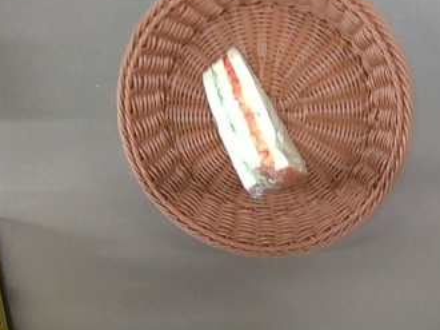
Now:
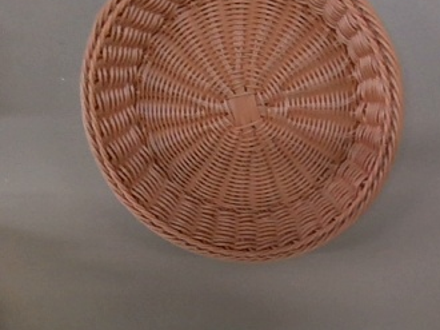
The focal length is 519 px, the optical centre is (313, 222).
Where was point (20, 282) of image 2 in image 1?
[49, 277]
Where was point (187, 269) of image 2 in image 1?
[207, 265]
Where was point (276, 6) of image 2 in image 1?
[297, 20]
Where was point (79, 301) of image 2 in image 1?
[104, 295]
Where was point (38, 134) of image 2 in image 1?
[72, 136]
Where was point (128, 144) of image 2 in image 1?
[158, 146]
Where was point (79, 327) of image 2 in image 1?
[103, 321]
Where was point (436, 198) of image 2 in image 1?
out of view
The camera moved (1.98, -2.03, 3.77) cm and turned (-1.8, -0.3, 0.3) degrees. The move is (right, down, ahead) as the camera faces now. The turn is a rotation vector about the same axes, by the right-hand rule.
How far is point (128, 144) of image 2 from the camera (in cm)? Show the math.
Same point in image 1: (158, 146)
Lens distortion: small
Without the rotation = (158, 146) rotated by (1.8, 0.3, -0.3) degrees = (160, 130)
Shift in x = 160 - 128 = 32 px
Pixels from centre = 160 - 313 = -153 px
Depth = (focal length × move right - pixels from centre × move ahead) / shift = (519 × 1.98 - (-153) × 3.77) / 32 = (1027.62 - (-576.81)) / 32 = 1604.43 / 32 = 50.1 cm
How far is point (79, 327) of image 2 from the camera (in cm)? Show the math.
Same point in image 1: (103, 321)
Lens distortion: small
Without the rotation = (103, 321) rotated by (1.8, 0.3, -0.3) degrees = (108, 305)
Shift in x = 108 - 79 = 29 px
Pixels from centre = 108 - 313 = -205 px
Depth = (focal length × move right - pixels from centre × move ahead) / shift = (519 × 1.98 - (-205) × 3.77) / 29 = (1027.62 - (-772.85)) / 29 = 1800.47 / 29 = 62.1 cm
